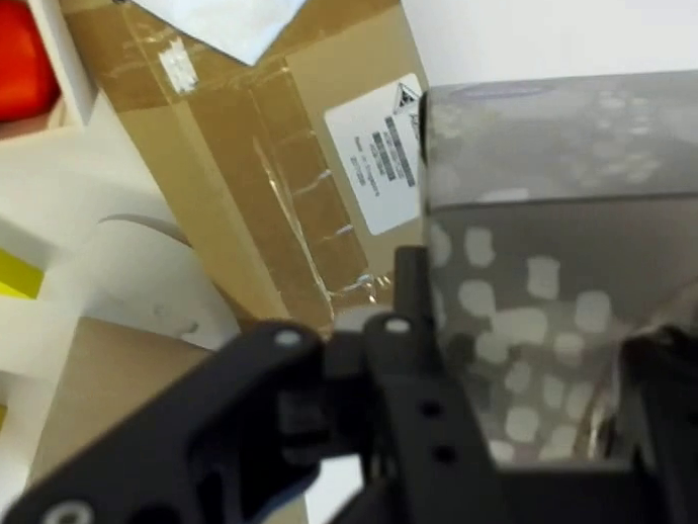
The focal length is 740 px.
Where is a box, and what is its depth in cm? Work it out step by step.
Location: (278, 142)
Edge pixels: (147, 164), (422, 74)
Size in pixels = √((422 − 147)² + (164 − 74)²) = 289 px
Actual size ≈ 14.6 cm
Depth = focal length × actual size / size in pixels = 740 × 14.6 / 289 = 37.4 cm
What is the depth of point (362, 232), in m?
0.397
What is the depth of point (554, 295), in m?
0.118
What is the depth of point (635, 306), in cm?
11.7
